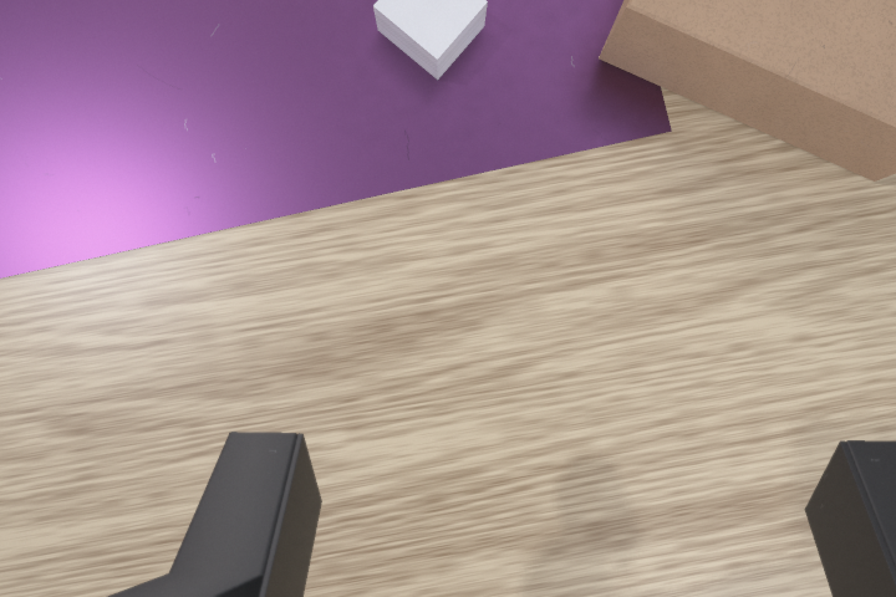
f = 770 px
[INFO] nearer jaws the spot at <32, 338> vs the block @ <431, 29>: block @ <431, 29>
[INFO] gripper nearer the spot at <220, 112> vs the spot at <258, 419>: spot at <258, 419>
